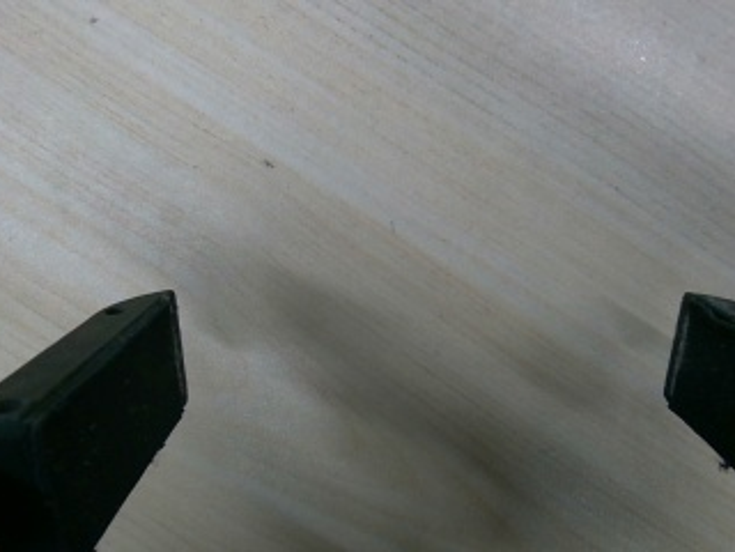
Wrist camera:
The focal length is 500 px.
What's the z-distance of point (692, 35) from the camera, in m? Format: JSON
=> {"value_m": 0.096}
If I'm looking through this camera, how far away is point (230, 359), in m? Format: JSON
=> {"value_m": 0.117}
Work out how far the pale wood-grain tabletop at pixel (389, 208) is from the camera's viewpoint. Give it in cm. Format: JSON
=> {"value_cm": 10.8}
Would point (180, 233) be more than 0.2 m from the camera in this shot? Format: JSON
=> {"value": false}
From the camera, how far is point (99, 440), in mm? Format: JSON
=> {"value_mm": 66}
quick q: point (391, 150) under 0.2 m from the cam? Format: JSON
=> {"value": true}
